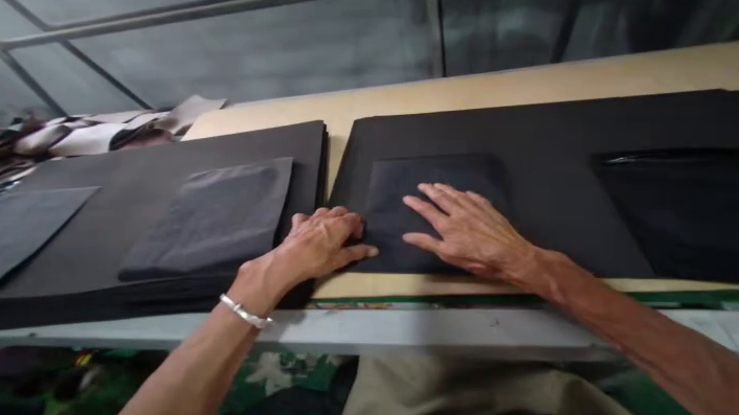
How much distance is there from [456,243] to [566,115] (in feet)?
1.200

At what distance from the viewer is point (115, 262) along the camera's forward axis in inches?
15.80

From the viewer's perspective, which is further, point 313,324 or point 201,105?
point 201,105

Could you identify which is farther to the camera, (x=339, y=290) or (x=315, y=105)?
(x=315, y=105)

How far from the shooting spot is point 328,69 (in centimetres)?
160.1

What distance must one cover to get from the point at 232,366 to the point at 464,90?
25.71 inches

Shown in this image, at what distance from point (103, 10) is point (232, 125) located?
1.435 metres

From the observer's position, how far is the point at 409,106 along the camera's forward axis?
629 millimetres

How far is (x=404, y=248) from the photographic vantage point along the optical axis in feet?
1.294

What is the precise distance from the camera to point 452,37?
1370 millimetres

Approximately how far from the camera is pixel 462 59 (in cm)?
145.1

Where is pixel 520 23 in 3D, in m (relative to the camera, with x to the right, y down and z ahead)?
(0.645, -1.053, 1.353)

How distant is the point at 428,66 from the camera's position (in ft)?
4.666

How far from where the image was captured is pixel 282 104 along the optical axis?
2.520 feet

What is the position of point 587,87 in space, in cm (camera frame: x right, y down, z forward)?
(36.9, -27.2, 55.2)

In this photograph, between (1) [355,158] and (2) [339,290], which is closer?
(2) [339,290]

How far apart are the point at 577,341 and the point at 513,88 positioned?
1.742 ft

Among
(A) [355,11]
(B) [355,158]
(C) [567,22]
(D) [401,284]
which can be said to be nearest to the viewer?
(D) [401,284]

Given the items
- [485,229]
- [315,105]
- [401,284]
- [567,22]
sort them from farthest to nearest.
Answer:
[567,22]
[315,105]
[401,284]
[485,229]

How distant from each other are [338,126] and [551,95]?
0.382 metres

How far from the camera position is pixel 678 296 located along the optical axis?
31.6cm

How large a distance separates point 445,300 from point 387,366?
17.3 centimetres

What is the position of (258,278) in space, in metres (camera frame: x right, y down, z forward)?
(-0.094, 0.078, 0.290)
